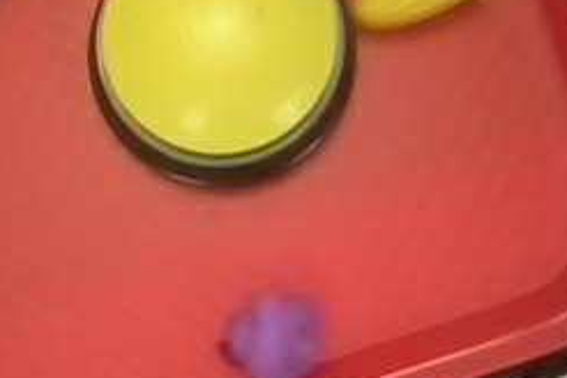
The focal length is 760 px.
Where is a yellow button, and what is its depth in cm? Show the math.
Pixel: (220, 35)
Edges: (95, 42), (344, 42)
Apparent span = 344 - 95 = 249 px
True span ≈ 7.8 cm
Depth = focal length * true span / apparent span = 760 * 7.8 / 249 = 23.8 cm
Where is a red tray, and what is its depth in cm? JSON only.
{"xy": [14, 367], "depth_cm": 26.9}
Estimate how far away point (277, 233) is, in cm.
26.4
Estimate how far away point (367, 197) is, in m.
0.262
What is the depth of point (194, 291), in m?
0.266
